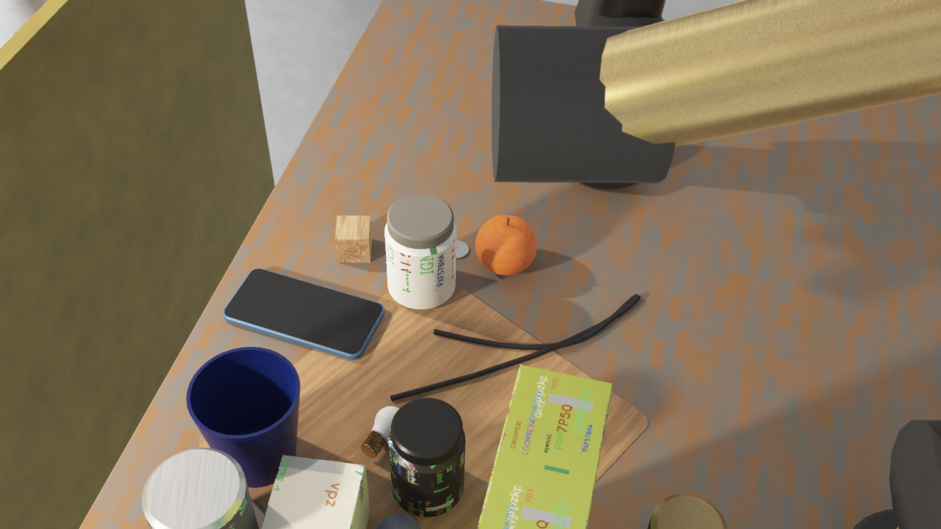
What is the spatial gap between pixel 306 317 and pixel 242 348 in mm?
143

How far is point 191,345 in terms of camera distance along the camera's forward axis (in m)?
0.947

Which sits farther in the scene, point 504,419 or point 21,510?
point 21,510

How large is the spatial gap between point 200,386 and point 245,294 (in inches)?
7.20

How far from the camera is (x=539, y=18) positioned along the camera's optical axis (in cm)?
133.8

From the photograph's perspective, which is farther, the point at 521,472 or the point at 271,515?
the point at 271,515

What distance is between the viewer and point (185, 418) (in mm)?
891

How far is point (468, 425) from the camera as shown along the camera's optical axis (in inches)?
35.11

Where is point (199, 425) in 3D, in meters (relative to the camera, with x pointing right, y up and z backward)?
(-0.210, -0.125, -0.772)

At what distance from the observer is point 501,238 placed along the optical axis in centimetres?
97.9

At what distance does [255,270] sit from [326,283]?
7.2cm

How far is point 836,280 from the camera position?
3.360ft

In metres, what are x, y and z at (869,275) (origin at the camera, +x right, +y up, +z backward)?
(0.412, -0.011, -1.030)

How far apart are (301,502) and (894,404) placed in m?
0.546

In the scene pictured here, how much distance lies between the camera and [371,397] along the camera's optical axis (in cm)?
91.0

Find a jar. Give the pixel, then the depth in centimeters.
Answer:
(427, 457), 76.1 centimeters

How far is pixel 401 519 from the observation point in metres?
0.786

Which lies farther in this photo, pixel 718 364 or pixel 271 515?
pixel 718 364
